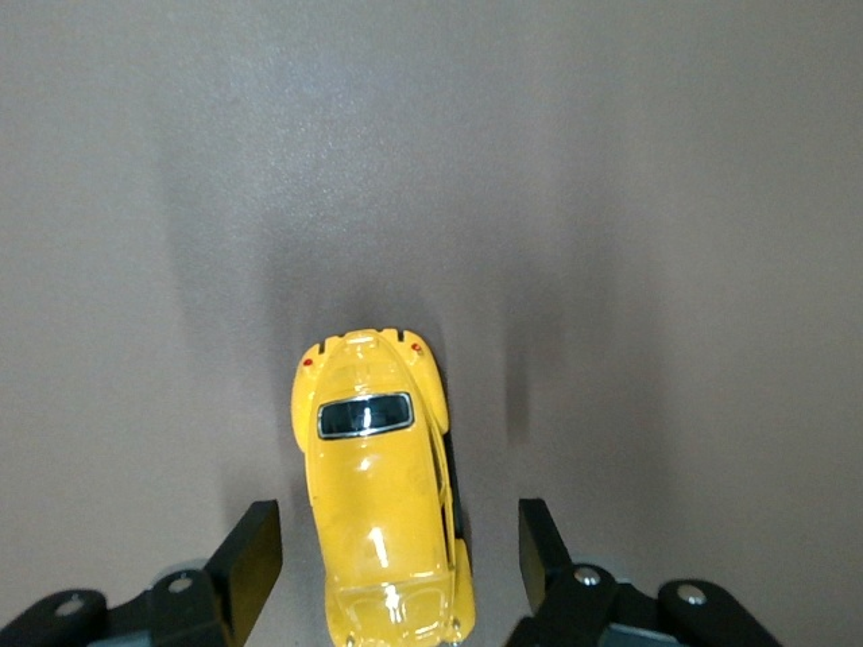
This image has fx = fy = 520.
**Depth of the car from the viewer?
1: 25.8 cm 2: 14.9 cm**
2

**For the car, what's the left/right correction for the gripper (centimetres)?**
0.8 cm left

